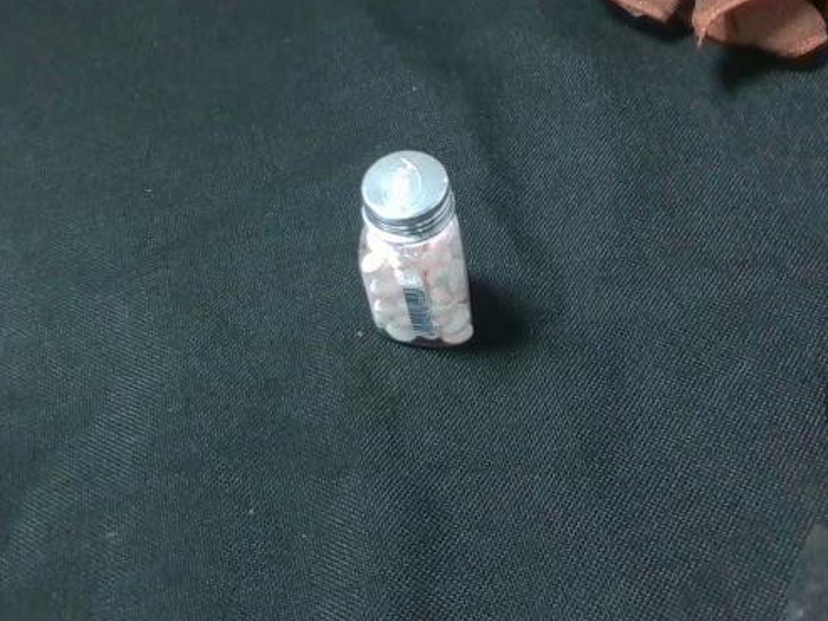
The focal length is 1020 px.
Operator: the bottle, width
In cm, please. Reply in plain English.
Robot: Roughly 4.0 centimeters.
